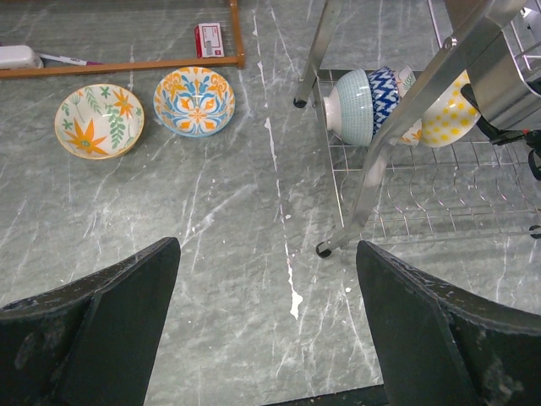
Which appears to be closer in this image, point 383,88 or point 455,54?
point 455,54

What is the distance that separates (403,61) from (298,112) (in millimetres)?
251

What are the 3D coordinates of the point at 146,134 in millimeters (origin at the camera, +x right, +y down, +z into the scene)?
(-197, -113, 528)

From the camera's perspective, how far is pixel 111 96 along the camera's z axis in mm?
495

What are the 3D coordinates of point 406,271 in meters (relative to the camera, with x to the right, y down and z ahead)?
(0.043, 0.021, 0.104)

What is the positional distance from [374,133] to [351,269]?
0.205 metres

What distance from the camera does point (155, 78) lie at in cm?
55.7

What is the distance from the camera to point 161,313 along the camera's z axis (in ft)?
0.426

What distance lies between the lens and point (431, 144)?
483 mm

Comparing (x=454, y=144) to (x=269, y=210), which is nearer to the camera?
(x=269, y=210)

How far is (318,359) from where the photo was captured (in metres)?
0.462

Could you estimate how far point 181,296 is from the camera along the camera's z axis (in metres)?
0.464

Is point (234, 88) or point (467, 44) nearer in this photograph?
point (467, 44)

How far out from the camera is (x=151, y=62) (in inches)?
21.51

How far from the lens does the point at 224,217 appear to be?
0.505 m

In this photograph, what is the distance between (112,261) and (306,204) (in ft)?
0.983

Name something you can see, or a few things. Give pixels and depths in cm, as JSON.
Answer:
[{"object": "blue zigzag bowl", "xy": [387, 95], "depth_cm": 44.4}, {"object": "small red box", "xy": [208, 39], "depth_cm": 56.6}, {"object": "mint ribbed bowl", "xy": [348, 105], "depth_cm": 44.7}, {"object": "yellow dotted bowl", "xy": [448, 114], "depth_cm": 43.6}]

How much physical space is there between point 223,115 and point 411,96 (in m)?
0.342
